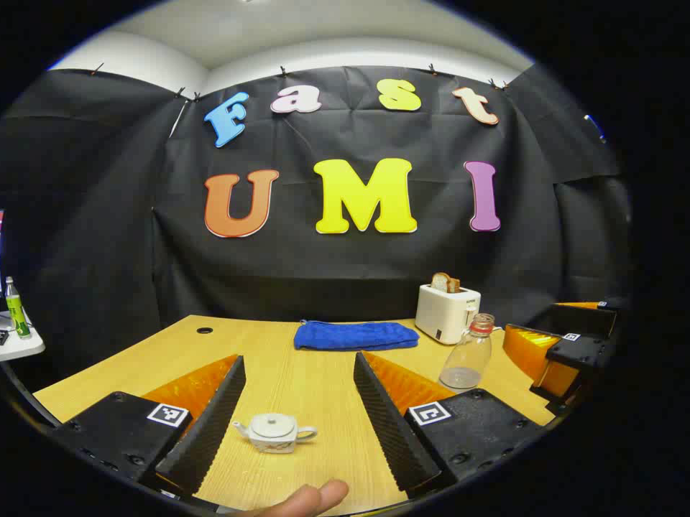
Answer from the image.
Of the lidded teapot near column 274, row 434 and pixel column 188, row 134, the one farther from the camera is pixel column 188, row 134.
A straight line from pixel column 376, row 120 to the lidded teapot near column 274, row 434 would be 102.8 cm long.
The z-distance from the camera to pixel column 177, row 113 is 75.4 cm.
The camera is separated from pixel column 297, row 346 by 54.1 cm.
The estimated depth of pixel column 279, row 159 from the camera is 78.6 cm.
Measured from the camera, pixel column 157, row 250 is 72.9 cm away.
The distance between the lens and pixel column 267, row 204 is 76.9 cm.
